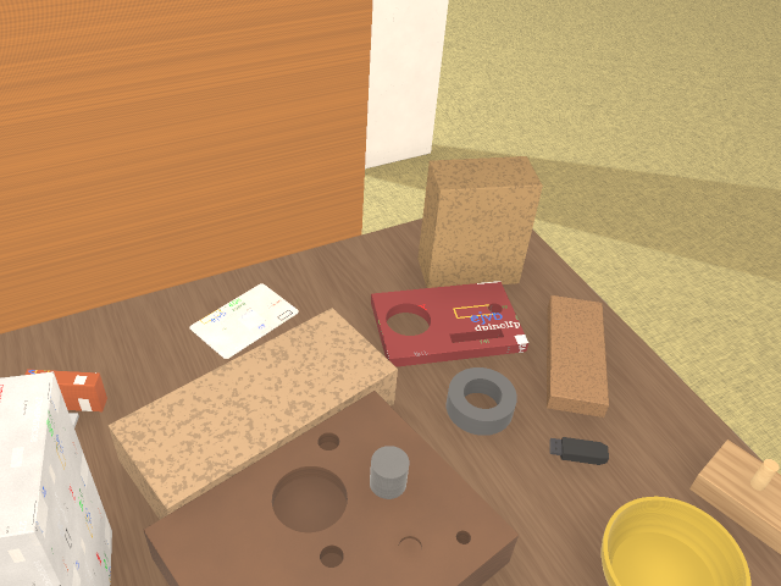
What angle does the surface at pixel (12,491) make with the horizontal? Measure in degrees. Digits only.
0
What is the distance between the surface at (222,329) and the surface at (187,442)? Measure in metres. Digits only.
0.162
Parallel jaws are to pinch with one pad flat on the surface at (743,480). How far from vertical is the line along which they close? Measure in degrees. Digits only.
1
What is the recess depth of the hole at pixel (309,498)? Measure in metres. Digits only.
0.013
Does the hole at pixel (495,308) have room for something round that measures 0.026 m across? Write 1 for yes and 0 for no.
0
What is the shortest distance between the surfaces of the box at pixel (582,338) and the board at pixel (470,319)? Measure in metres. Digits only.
0.018
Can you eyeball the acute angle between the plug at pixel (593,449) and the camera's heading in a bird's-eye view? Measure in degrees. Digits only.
86
